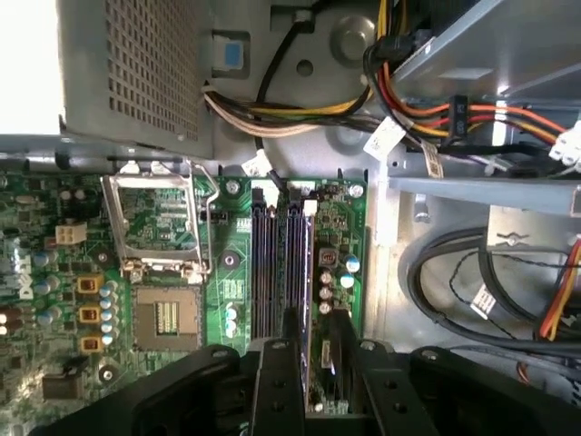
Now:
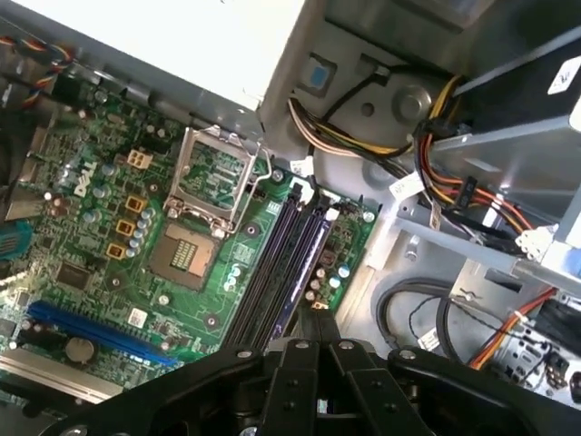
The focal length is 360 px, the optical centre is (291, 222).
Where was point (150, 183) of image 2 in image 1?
[97, 254]
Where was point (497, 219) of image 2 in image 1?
[508, 132]
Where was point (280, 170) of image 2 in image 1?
[234, 179]
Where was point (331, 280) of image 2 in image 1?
[342, 279]
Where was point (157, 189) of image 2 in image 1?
[107, 257]
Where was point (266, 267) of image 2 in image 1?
[263, 295]
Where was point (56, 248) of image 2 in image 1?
[29, 365]
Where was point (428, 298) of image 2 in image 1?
[464, 256]
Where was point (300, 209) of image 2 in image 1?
[272, 215]
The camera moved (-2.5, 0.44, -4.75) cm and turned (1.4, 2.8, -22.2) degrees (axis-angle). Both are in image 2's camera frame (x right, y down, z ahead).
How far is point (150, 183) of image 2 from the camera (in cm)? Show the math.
Same point in image 1: (97, 254)
Lens distortion: small
Corrected for the turn = (97, 254) rotated by (-1.4, -2.8, 22.2) degrees = (75, 182)
Shift in x = 75 - 150 = -75 px
Pixels from centre = 75 - 291 = -216 px
Depth = (focal length * move right - pixels from centre * move ahead) / shift = (360 * (-2.5) - (-216) * (-4.75)) / (-75) = (-900 - 1026) / (-75) = -1926 / (-75) = 25.7 cm
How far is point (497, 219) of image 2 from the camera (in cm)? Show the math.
Same point in image 1: (508, 132)
Lens distortion: small
Corrected for the turn = (508, 132) rotated by (-1.4, -2.8, 22.2) degrees = (500, 226)
Shift in y = 226 - 219 = 7 px, too small to triangulate
Depth by eye ~ 26.8 cm
